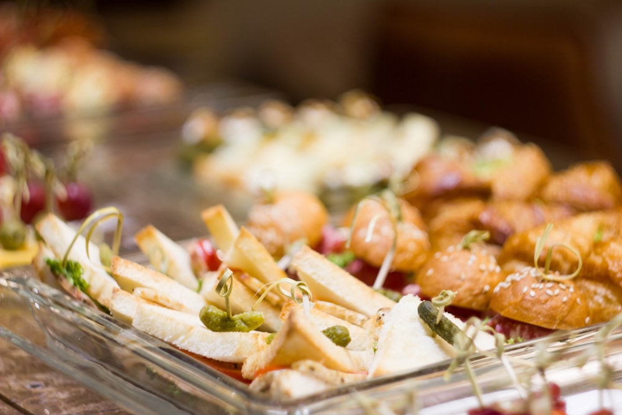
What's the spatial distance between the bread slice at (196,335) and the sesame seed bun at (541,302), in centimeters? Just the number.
19.9
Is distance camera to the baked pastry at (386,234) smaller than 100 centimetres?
Yes.
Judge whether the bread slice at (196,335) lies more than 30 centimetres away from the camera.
Yes.
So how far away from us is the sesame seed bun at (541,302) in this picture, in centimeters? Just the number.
70.1
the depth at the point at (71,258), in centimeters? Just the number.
72.4
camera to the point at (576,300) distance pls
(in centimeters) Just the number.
70.4
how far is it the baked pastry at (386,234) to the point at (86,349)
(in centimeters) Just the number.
21.9
